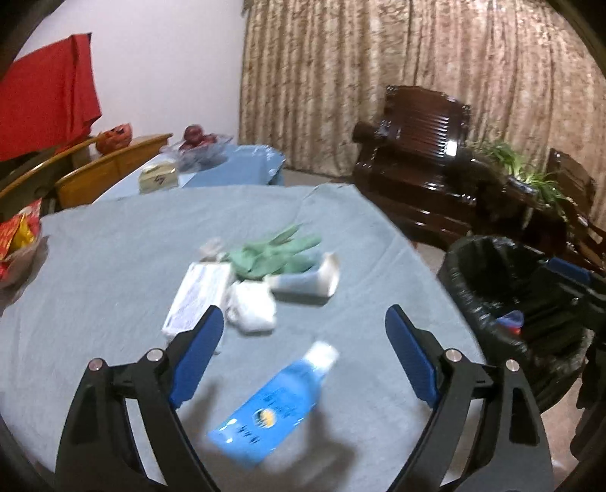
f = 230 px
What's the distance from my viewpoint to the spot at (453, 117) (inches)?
51.2 inches.
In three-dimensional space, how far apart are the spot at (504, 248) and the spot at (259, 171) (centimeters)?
69.3 centimeters.
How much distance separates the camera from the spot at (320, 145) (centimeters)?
211.0 centimeters.
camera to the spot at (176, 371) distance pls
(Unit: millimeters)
61 millimeters.
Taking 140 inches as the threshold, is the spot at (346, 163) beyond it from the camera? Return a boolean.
False
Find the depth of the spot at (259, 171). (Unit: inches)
27.0 inches.
